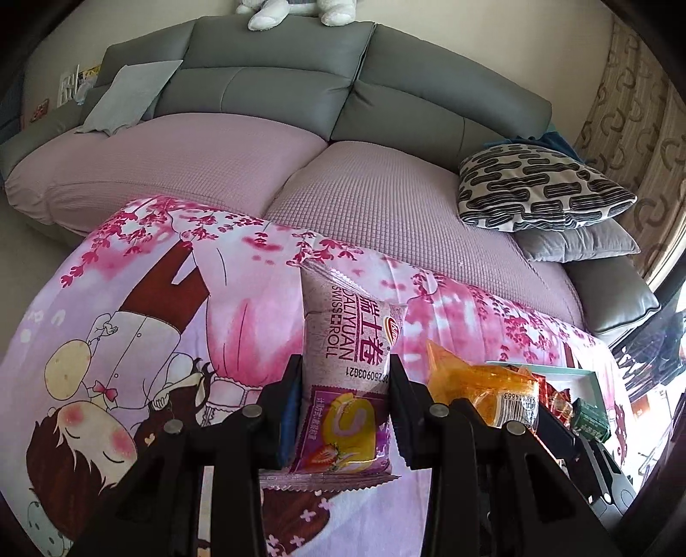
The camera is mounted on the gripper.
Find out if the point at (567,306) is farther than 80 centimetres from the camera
No
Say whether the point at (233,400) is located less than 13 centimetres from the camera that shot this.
No
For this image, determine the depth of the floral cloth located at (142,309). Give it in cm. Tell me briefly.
The estimated depth of the floral cloth located at (142,309) from the camera is 19.5 centimetres.
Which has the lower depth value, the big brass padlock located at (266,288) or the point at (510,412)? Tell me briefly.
This image doesn't seem to have a big brass padlock in it.
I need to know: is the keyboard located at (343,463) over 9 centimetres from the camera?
I don't see the keyboard anywhere in the frame.
